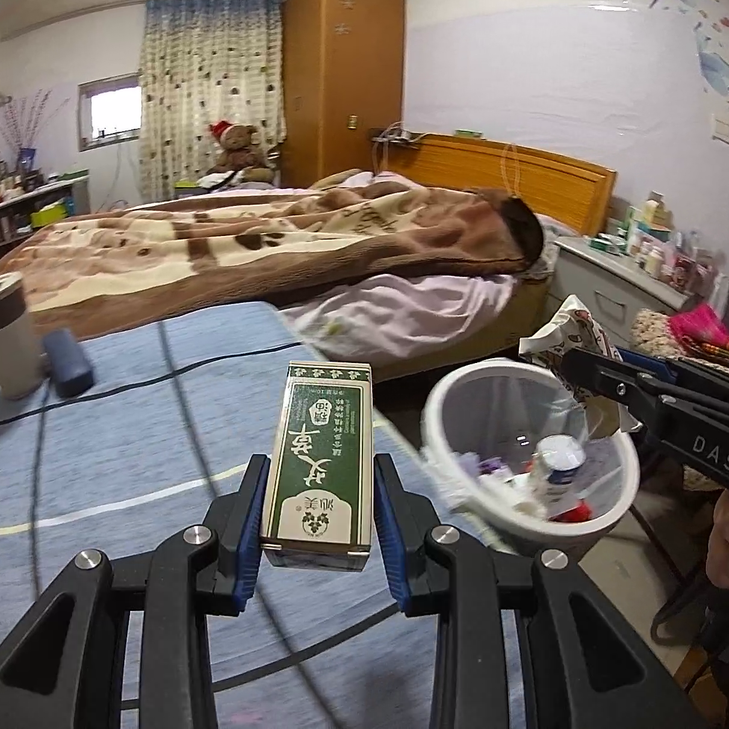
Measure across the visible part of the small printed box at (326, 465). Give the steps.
Real size ≈ 3.0 cm
Endpoints: (271, 462), (373, 468)
Size in the image = sqrt((373 - 271)^2 + (468 - 462)^2) = 102 px
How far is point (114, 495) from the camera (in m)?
0.251
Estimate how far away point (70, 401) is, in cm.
33.6
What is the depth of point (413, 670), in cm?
15.7
